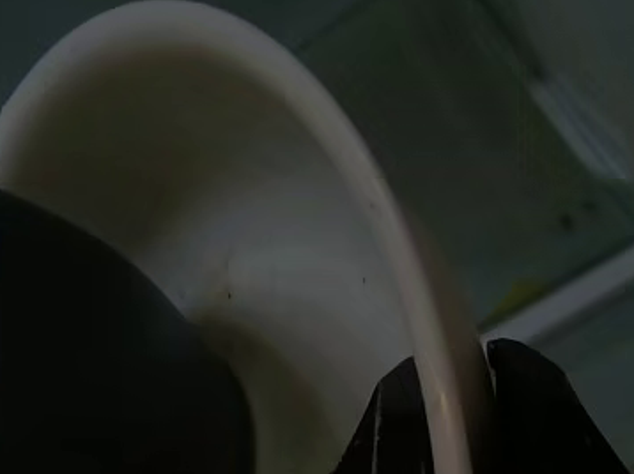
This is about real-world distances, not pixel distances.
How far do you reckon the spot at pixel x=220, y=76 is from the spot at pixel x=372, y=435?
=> Approximately 6.4 centimetres
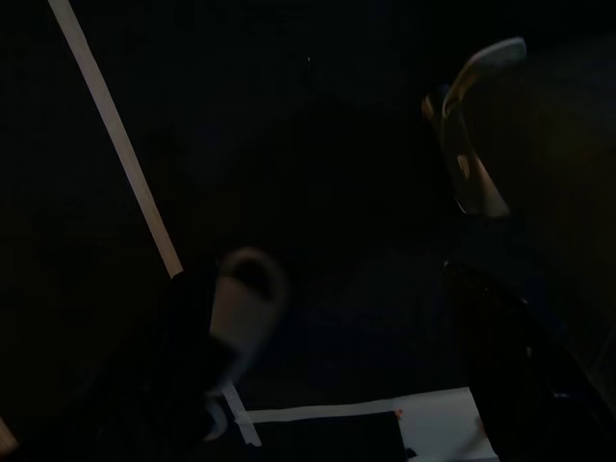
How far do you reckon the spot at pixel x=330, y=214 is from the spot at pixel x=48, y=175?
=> Approximately 41.2 centimetres
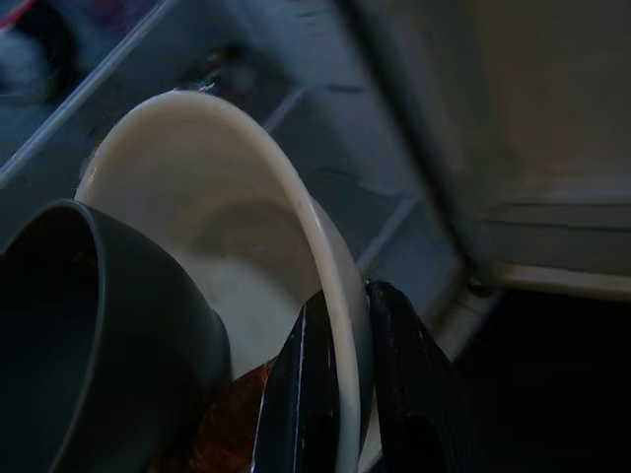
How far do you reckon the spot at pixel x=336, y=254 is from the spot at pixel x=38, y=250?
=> Approximately 10.3 centimetres
